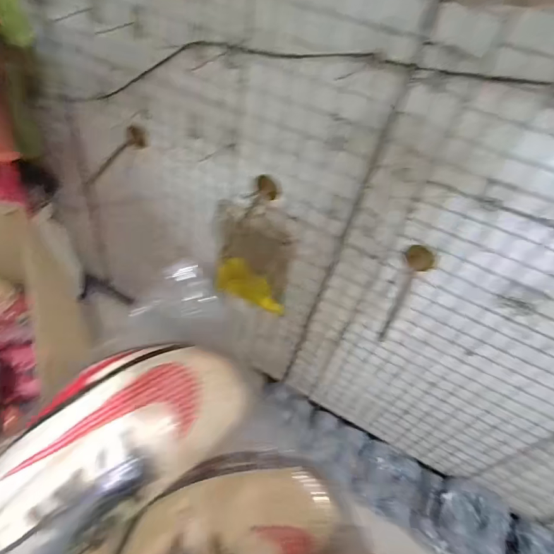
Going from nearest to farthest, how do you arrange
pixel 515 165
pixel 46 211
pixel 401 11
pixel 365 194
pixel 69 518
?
pixel 69 518, pixel 401 11, pixel 515 165, pixel 365 194, pixel 46 211

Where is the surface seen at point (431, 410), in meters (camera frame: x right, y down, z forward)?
(0.479, 0.425, 1.345)

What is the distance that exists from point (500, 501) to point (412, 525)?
294 millimetres

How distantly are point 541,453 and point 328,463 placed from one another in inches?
26.74

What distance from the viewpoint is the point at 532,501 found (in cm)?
134.9

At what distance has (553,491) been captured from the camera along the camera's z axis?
1.282 metres

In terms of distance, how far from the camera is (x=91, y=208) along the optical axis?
1493mm

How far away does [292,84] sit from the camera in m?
0.868

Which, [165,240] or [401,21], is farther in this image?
[165,240]

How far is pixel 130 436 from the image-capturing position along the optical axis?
8.60 inches

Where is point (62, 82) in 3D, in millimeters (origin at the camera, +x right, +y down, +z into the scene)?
(-664, -600, 1136)

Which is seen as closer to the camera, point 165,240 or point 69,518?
point 69,518

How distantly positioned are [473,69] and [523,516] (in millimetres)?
1408

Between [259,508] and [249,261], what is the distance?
3.066 ft

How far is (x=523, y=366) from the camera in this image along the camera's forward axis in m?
1.083

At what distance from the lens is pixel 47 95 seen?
1.165 m

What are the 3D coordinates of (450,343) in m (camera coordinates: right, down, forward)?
(0.447, 0.178, 1.125)

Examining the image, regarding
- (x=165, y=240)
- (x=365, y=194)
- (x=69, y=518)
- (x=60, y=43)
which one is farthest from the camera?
(x=165, y=240)

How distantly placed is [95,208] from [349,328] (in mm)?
1062

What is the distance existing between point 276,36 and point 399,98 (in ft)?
0.898

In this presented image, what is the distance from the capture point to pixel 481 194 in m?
0.830

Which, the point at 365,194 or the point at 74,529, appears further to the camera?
the point at 365,194

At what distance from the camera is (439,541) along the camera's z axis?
4.646 feet
